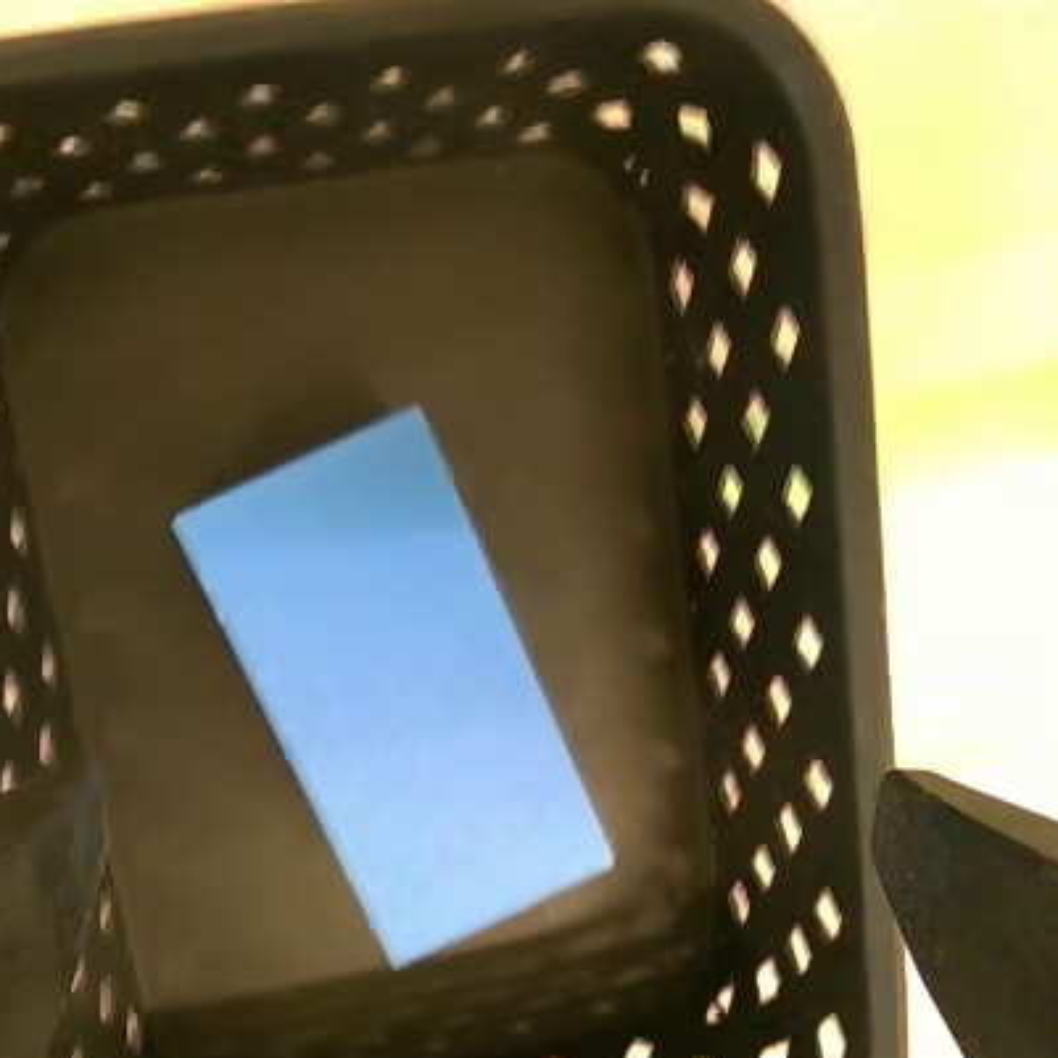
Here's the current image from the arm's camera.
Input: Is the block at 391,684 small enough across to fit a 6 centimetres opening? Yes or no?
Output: yes
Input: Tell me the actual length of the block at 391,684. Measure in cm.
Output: 7.9 centimetres
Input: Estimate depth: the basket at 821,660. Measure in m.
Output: 0.162 metres
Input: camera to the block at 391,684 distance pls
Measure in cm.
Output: 15.8 centimetres
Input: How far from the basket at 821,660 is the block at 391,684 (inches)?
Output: 2.7 inches
